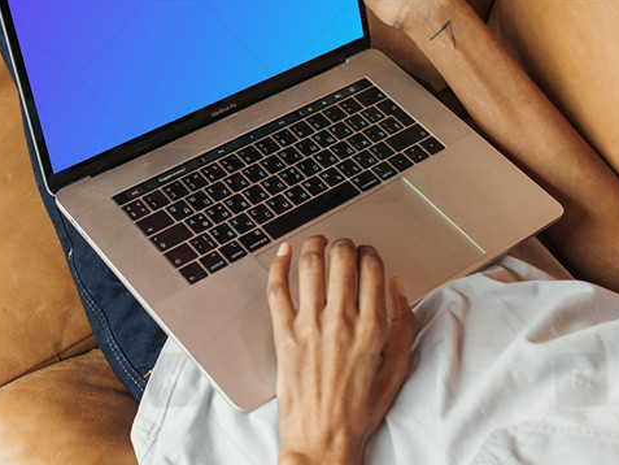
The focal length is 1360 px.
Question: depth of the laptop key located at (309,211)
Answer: 107.3 centimetres

